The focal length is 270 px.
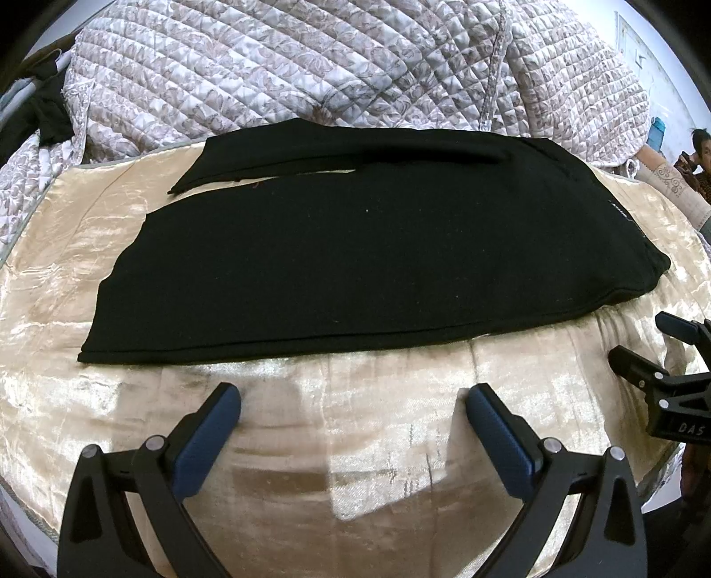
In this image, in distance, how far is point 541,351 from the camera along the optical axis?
118 mm

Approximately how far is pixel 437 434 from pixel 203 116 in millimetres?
488

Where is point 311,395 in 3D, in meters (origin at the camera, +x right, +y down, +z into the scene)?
(-0.016, 0.036, 0.104)

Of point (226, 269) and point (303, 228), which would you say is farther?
point (303, 228)

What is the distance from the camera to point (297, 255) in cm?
14.9

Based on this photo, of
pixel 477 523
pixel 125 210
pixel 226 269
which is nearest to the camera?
pixel 477 523

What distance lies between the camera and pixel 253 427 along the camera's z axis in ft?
0.312

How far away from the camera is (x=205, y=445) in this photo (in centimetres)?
7.1

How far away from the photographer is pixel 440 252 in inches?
5.85

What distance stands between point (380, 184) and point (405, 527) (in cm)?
21.4

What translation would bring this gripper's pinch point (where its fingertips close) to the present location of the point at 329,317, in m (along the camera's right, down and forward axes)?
(-0.009, -0.029, -0.005)

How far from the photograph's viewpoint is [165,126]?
0.299m

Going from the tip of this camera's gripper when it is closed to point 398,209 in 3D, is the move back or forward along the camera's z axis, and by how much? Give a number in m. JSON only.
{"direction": "forward", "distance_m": 0.045}

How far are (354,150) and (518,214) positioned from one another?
165mm

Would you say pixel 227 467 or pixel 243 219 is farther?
pixel 243 219

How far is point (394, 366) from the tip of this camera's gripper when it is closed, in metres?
0.027

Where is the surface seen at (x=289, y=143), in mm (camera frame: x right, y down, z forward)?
(-71, -186, 270)

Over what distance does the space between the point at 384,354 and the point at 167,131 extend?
48.2 centimetres

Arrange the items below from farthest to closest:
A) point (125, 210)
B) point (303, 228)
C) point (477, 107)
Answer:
1. point (477, 107)
2. point (125, 210)
3. point (303, 228)

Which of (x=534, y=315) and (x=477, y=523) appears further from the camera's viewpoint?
(x=534, y=315)

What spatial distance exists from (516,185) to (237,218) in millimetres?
244

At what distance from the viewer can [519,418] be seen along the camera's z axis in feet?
0.242

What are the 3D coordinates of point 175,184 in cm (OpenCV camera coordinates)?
(-19.3, -13.3, 23.5)

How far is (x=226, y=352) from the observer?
0.115 metres

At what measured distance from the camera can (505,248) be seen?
15.2 centimetres

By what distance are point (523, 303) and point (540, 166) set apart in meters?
0.262

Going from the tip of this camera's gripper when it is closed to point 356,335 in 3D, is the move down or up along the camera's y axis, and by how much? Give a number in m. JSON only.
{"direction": "up", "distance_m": 0.021}
